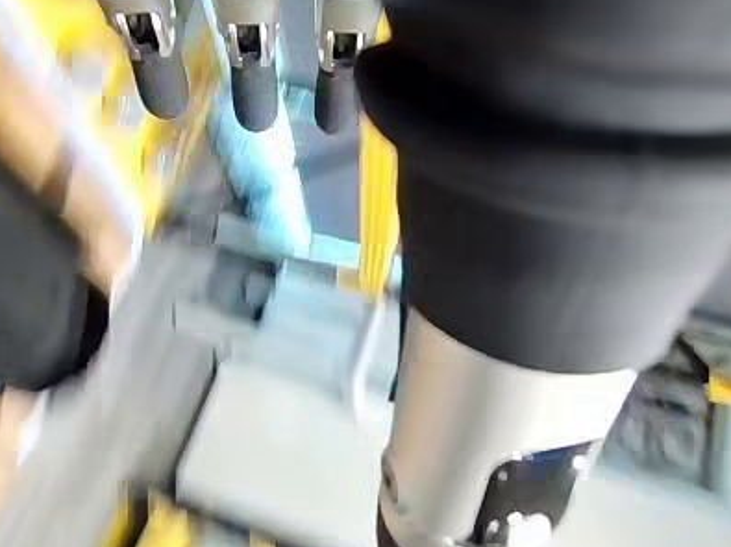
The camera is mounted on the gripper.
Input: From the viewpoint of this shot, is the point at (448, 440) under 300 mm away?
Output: yes
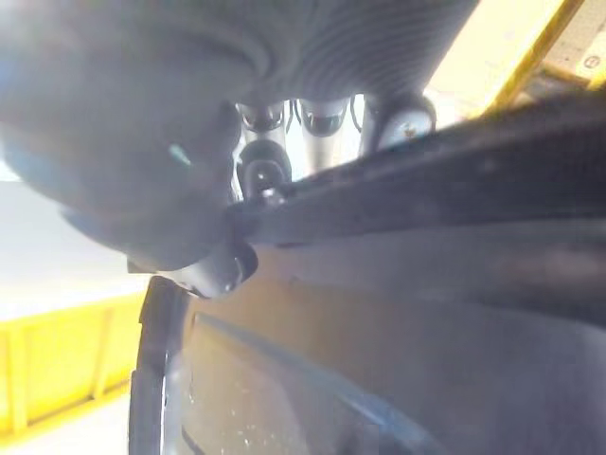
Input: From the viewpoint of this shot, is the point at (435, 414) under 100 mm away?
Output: yes
